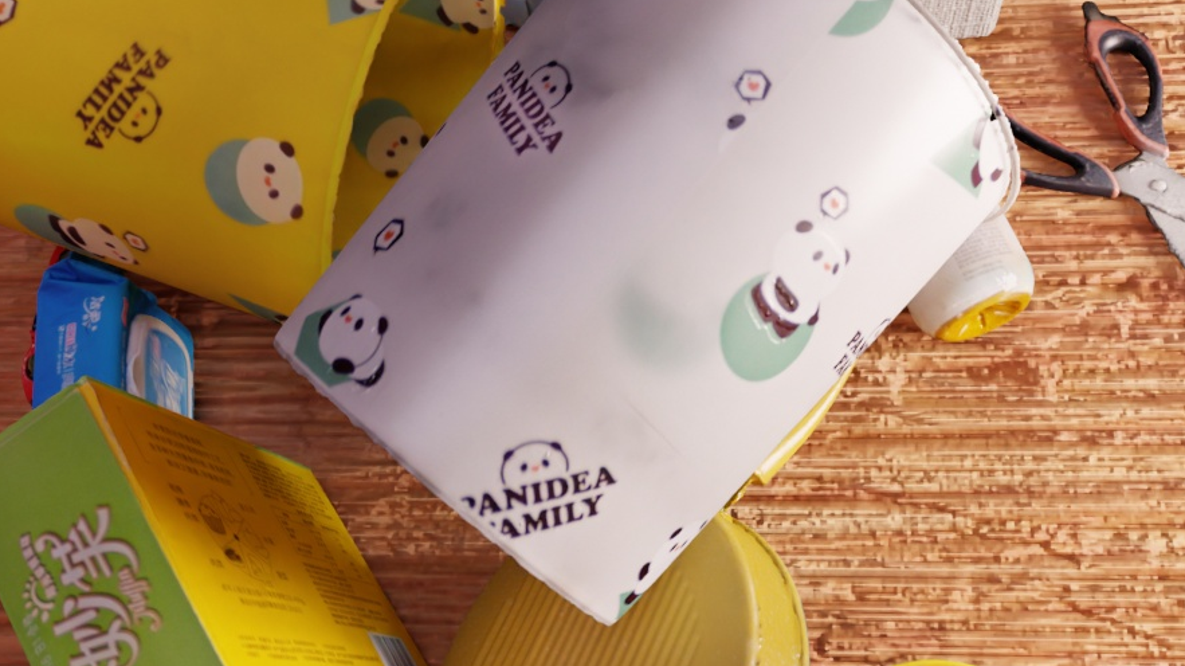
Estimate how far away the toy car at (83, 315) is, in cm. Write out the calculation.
Edge pixels: (55, 250), (36, 405)
Real span ≈ 9.0 cm
Apparent span = √((55 - 36)² + (405 - 250)²) = 156 px
Focal length ≈ 1230 px
Distance = focal length × real span / apparent span = 1230 × 9.0 / 156 = 71.0 cm
